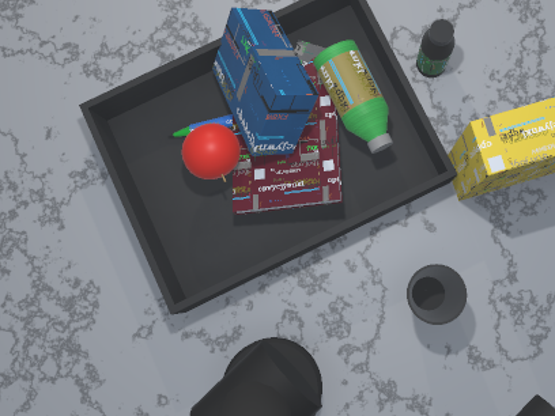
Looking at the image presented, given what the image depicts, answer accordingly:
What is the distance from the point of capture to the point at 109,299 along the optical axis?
0.990m

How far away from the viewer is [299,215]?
97.0 centimetres

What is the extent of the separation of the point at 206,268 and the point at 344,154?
245 mm

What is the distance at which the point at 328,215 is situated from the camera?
3.167 feet

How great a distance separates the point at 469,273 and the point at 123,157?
50.3 cm

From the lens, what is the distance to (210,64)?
3.222ft

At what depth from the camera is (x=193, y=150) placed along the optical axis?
88.2 cm

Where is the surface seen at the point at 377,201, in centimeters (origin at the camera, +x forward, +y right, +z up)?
(96.0, 13.6, 0.8)

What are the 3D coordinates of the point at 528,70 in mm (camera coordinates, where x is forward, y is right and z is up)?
(959, 350, 193)

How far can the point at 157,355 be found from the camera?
3.195 ft

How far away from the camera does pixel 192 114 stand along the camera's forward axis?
100.3 cm

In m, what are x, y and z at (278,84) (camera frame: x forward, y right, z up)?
(0.820, 0.001, 0.143)

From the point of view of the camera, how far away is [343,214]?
0.963 m

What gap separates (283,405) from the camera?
2.327 feet
